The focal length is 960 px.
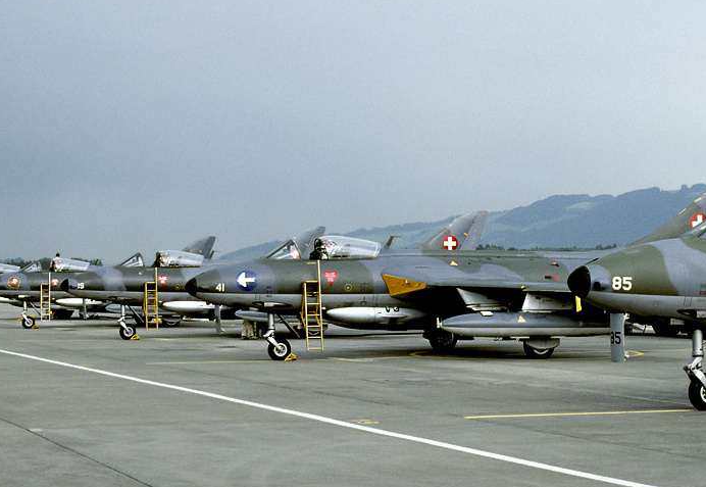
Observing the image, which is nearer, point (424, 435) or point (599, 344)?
point (424, 435)

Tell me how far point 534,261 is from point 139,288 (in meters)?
14.8

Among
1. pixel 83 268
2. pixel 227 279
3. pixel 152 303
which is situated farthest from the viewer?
pixel 83 268

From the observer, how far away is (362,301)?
21214 mm

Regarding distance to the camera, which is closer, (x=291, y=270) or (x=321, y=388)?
(x=321, y=388)

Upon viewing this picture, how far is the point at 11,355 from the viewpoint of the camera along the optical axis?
2119 centimetres

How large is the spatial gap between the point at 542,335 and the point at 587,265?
27.4 ft

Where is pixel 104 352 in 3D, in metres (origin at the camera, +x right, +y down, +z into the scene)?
(-5.64, 2.49, 22.15)

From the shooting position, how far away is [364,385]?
14511 mm

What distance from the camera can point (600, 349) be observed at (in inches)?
923

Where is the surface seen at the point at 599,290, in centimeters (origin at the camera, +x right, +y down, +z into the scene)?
(284, 54, 1097)

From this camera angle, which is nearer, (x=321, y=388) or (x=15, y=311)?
(x=321, y=388)

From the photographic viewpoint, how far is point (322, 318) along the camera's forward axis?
21.3m

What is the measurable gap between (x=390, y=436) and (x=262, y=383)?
576cm

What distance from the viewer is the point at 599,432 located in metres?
9.58

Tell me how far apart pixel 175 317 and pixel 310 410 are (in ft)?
73.2

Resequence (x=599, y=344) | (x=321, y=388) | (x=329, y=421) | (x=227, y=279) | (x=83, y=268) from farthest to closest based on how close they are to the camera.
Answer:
1. (x=83, y=268)
2. (x=599, y=344)
3. (x=227, y=279)
4. (x=321, y=388)
5. (x=329, y=421)

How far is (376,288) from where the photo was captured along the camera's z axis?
69.6 feet

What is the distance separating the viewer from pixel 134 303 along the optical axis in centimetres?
3222

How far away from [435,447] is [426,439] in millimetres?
504

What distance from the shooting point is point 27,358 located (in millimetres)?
20202

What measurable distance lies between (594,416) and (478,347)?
42.5ft

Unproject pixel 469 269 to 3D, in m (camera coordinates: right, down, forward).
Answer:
(2.63, 0.57, 21.57)
